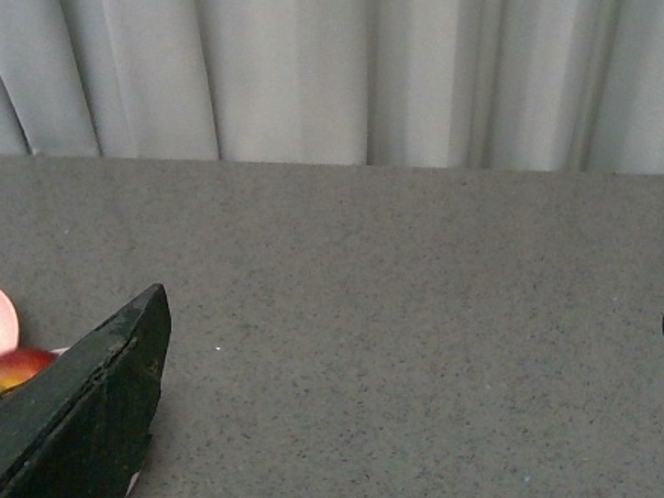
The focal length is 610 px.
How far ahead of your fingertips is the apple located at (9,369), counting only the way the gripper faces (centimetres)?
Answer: 17.5 centimetres.
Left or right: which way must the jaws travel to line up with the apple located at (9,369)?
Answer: Left.
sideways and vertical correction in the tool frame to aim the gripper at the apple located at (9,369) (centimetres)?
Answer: 21.8 centimetres left, 21.9 centimetres down.
